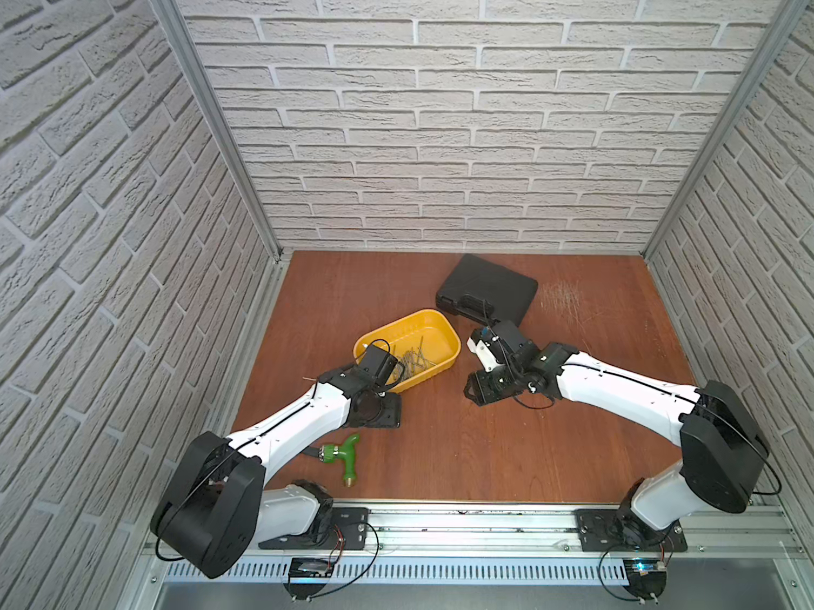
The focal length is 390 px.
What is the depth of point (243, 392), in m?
0.94
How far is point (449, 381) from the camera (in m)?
0.95
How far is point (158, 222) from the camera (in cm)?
74.9
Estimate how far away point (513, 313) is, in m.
1.02
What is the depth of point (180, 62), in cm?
81.0
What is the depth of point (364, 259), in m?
1.22
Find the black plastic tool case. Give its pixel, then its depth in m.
(482, 290), 1.076 m
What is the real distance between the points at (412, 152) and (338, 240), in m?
0.39
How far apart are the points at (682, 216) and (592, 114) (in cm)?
42.5
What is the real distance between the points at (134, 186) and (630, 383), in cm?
86.5
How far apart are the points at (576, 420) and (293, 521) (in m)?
0.61
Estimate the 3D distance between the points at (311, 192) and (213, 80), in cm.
33.1
